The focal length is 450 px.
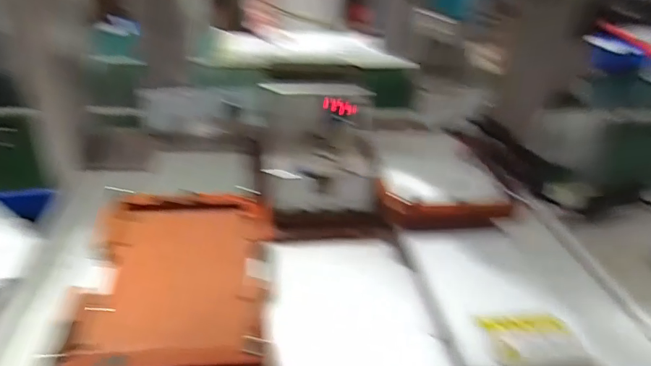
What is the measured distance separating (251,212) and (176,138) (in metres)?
0.516

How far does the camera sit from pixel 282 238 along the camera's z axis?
53.3 centimetres

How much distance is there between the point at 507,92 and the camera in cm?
69.5

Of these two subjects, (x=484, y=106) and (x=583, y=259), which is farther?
(x=484, y=106)

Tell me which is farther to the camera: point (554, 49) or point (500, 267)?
point (554, 49)

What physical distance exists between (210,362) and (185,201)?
0.205 metres

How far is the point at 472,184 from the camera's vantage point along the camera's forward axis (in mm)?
526

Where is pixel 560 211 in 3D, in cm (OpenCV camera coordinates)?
(46.5, 5.7, 91.2)

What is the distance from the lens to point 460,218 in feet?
1.702

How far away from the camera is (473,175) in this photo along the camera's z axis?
0.536m

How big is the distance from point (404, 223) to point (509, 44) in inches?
13.73

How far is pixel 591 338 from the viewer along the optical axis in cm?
41.9

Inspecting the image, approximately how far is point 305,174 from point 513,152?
0.365m

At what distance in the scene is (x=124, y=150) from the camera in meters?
0.770

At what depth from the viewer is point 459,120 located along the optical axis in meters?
0.728

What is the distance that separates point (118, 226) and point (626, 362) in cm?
48.1

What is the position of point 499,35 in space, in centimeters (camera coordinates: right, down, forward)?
(25.8, -22.0, 68.0)

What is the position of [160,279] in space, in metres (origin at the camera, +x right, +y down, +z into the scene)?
(-0.153, 0.089, 0.411)

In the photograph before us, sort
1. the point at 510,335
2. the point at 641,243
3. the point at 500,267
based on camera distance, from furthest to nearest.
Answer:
the point at 641,243, the point at 500,267, the point at 510,335

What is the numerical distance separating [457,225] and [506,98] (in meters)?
0.281

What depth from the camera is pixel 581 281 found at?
1.651 ft

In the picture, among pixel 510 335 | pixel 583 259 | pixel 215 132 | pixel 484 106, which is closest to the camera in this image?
pixel 510 335

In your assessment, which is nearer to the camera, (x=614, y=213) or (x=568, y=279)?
(x=568, y=279)
